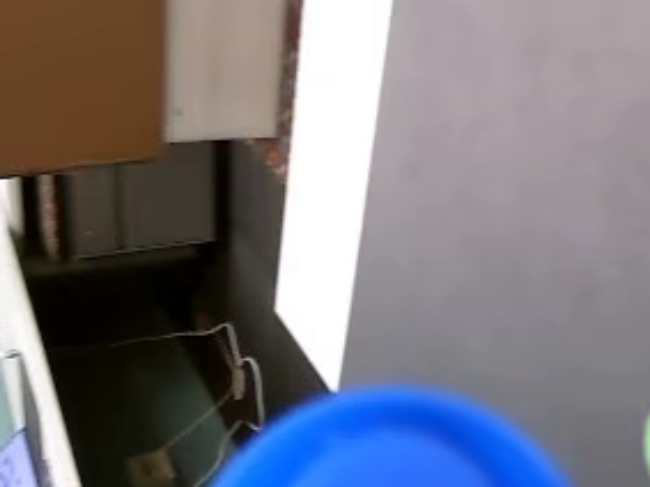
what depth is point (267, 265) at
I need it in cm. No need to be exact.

237 cm

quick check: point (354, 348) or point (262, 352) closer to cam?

point (354, 348)

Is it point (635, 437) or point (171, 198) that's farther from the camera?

point (171, 198)

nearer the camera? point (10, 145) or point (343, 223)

point (343, 223)

